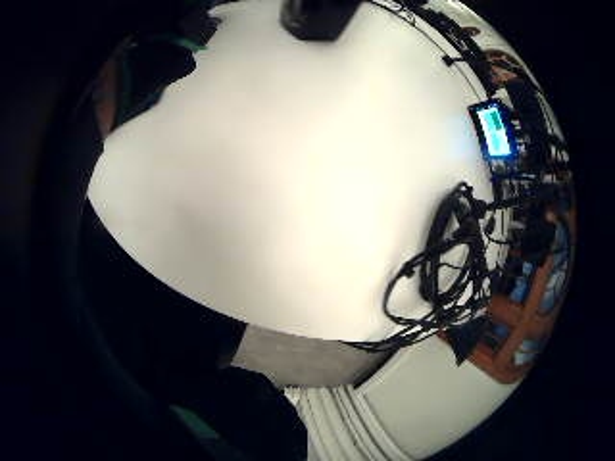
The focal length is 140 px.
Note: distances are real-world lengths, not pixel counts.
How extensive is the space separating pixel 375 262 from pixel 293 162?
0.12 meters

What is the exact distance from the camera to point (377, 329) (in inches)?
6.16

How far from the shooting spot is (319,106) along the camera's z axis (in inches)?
3.95

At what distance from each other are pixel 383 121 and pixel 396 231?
113 mm

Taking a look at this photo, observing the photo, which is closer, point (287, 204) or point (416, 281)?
point (287, 204)

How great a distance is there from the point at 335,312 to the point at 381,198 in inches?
4.83

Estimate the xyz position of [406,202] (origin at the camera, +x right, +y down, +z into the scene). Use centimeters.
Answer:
(10.0, -2.1, 13.6)

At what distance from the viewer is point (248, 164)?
97 mm

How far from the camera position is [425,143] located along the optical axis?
0.435ft

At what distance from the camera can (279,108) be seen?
9.3cm

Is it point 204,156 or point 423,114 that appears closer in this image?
point 204,156

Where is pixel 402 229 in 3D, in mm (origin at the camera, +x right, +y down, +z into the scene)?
(97, 8, 140)

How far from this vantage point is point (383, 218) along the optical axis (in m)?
0.13

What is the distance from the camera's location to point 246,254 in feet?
0.35

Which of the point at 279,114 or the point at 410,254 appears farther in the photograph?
the point at 410,254

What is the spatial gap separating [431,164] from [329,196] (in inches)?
5.72

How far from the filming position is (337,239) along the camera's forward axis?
0.12 metres

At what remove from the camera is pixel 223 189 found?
9.5 cm

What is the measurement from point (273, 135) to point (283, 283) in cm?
12.0

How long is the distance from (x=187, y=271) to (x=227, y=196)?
2.95 inches

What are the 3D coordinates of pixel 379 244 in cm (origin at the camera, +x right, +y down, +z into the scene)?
(6.7, 2.3, 13.5)
